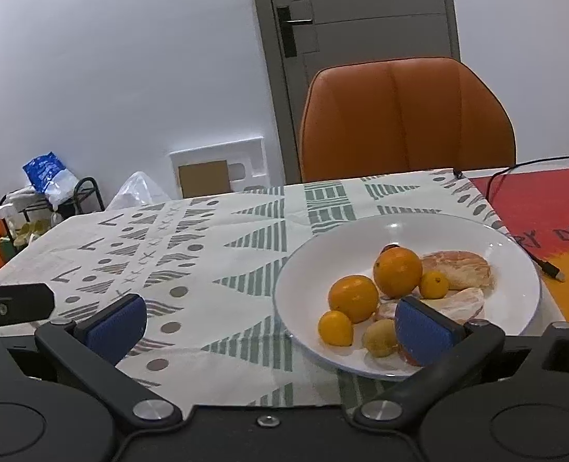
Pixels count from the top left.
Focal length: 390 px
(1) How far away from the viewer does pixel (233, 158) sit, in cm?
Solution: From where the picture was taken, pixel (233, 158) is about 178.7 cm away.
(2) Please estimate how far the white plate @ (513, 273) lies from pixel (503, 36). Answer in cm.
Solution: Measured point to point, the white plate @ (513, 273) and pixel (503, 36) are 124.6 cm apart.
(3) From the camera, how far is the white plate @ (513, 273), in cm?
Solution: From where the picture was taken, the white plate @ (513, 273) is about 27.3 cm away.
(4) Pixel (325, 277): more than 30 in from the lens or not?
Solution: no
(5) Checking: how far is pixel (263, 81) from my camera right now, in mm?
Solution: Looking through the camera, pixel (263, 81) is about 1652 mm away.
